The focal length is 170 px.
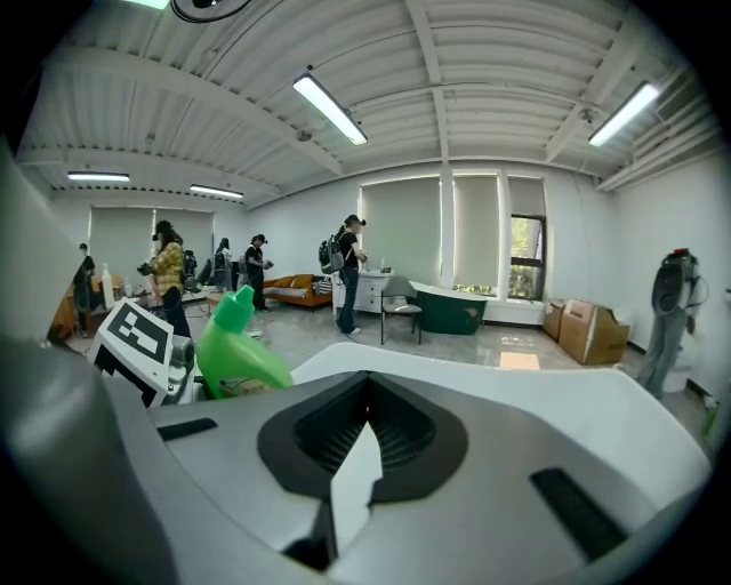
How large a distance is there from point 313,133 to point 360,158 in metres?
1.001

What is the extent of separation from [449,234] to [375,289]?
151.9cm

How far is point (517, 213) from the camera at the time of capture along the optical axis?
2.164 meters

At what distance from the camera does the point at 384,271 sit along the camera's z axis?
2.712 m

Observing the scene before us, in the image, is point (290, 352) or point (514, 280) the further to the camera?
point (514, 280)

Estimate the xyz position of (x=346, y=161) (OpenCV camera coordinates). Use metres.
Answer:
(-0.403, -2.398, 2.778)

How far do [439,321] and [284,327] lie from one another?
7.150 feet

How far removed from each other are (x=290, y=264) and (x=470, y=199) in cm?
403.9

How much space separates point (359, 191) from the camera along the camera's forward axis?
3095 mm

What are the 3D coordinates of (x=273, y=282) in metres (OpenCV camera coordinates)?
(-2.184, -0.162, 3.684)

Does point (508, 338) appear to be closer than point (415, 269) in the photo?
Yes

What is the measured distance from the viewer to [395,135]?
2.008 meters

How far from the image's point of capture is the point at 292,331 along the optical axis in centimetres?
222.9

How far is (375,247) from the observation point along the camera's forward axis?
10.573 ft

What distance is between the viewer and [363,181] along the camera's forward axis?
3.023 meters

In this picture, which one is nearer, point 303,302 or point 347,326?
point 347,326

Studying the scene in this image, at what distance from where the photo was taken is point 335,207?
3.352 meters
